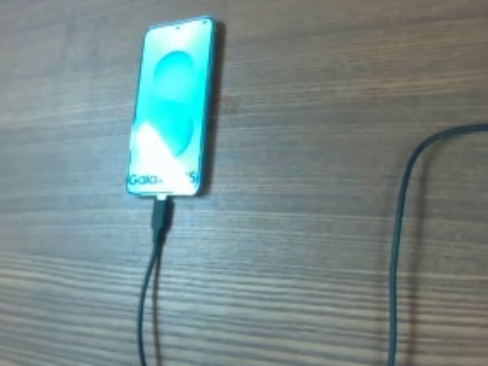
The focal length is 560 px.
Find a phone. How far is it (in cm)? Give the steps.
Position in the image: (176, 59)
Edges: (163, 194), (181, 21)
Size in the image = √((181 - 163)² + (194 - 21)²) = 174 px
Physical size ≈ 14.5 cm
Distance from the camera = focal length × physical size / size in the image = 560 × 14.5 / 174 = 46.7 cm
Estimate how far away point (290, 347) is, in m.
0.374
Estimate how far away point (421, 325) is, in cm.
34.2
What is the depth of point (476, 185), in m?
0.344
